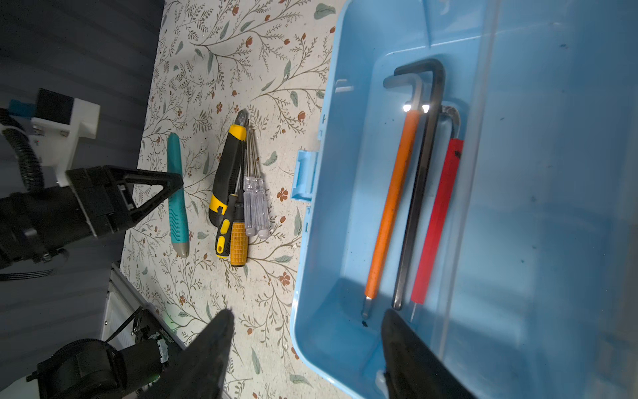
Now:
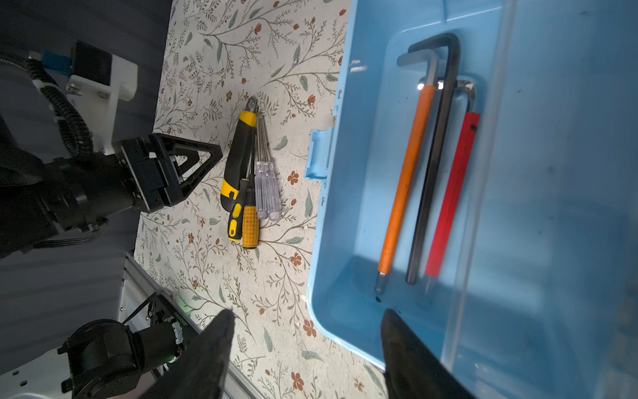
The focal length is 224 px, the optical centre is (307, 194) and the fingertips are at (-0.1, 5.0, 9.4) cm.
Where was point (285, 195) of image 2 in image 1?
[274, 212]
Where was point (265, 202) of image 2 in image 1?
[254, 219]
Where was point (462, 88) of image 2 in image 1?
[447, 114]
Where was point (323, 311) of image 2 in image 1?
[307, 339]
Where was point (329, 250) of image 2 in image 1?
[314, 276]
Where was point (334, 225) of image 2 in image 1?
[319, 250]
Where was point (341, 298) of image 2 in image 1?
[326, 323]
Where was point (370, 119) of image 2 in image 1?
[356, 139]
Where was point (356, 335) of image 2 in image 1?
[339, 367]
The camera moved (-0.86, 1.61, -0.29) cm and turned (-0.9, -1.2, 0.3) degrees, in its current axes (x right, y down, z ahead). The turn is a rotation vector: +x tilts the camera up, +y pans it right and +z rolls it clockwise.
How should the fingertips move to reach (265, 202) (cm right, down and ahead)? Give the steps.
In image 1: (254, 219)
Lens distortion: small, but non-square pixels can throw off triangulation
Estimated depth: about 29.7 cm
Right of the camera = (x - centre x) * depth / focal length = (265 - 307) * 29.7 / 224 = -5.6 cm
Down from the camera = (y - centre y) * depth / focal length = (202 - 194) * 29.7 / 224 = 1.1 cm
From the fingertips = (right, down, depth) - fingertips = (-5.6, 1.1, 29.7) - (-0.1, 5.0, 9.4) = (-5.5, -3.9, 20.3) cm
Is that point where the fingertips would close? no
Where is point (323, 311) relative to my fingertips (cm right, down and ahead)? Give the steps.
In image 1: (307, 339)
Lens distortion: small
Corrected for the turn = (307, 339) rotated by (0.9, 1.2, -0.3) degrees = (312, 334)
Disparity in y = 334 - 311 = 23 px
Pixels from centre = 334 - 194 = 140 px
Depth = (focal length * move down - pixels from centre * move ahead) / disparity = (224 * 1.61 - 140 * (-0.29)) / 23 = (360.64 - (-40.6)) / 23 = 401.24 / 23 = 17.4 cm
Right of the camera: about 1.3 cm
Down from the camera: about 8.6 cm
From the fingertips = (right, down, depth) - fingertips = (1.3, 8.6, 17.4) - (-0.1, 5.0, 9.4) = (1.4, 3.6, 8.0) cm
Is that point where the fingertips would close? no
